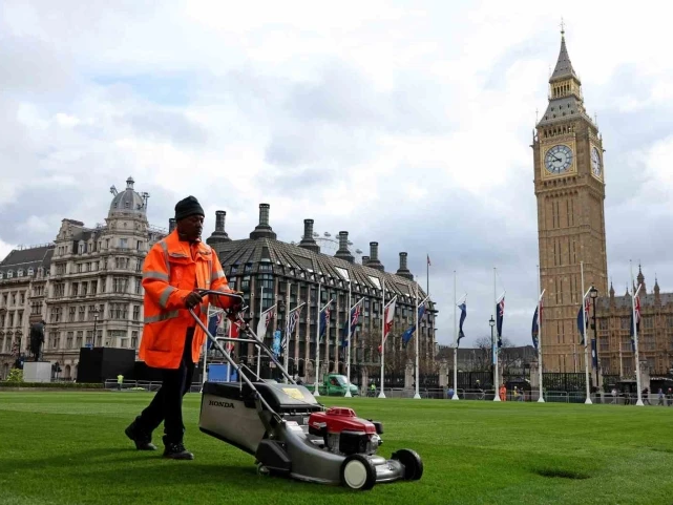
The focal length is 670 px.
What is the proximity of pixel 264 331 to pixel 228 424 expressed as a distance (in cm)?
3996

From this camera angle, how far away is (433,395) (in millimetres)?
51793

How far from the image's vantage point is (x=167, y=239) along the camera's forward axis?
23.3 feet

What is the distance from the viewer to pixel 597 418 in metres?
19.0

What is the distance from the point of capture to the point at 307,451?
581cm

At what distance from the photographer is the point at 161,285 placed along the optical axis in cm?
666

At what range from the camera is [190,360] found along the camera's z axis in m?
7.01

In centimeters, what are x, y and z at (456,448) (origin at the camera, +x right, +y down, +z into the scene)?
(158, 259, 887)

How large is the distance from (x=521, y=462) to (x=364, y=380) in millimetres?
53308

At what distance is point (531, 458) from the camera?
322 inches

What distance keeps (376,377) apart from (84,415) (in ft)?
223

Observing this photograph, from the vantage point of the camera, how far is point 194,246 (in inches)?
285

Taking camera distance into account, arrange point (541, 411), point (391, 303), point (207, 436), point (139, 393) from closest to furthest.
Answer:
point (207, 436) → point (541, 411) → point (139, 393) → point (391, 303)

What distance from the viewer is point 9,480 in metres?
5.35

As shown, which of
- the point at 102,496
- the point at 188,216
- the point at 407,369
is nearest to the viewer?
the point at 102,496

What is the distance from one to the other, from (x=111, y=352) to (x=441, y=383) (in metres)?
25.5

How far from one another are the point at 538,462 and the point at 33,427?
6.99m

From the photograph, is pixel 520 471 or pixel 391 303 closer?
pixel 520 471

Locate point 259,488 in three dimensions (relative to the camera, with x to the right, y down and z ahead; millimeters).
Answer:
(-614, 1894, 5428)

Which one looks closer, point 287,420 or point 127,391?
point 287,420

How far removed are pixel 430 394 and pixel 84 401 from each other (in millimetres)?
33620

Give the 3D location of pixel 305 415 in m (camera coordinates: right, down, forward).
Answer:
(-0.29, 1.52, 6.30)

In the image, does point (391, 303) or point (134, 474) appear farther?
point (391, 303)
